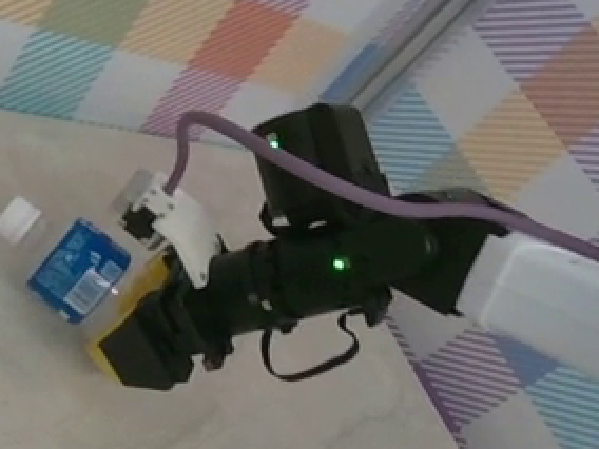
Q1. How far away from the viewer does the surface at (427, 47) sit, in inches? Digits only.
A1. 37.5

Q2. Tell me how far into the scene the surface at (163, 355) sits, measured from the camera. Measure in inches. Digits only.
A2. 21.2

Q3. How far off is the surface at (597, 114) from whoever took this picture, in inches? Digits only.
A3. 33.8

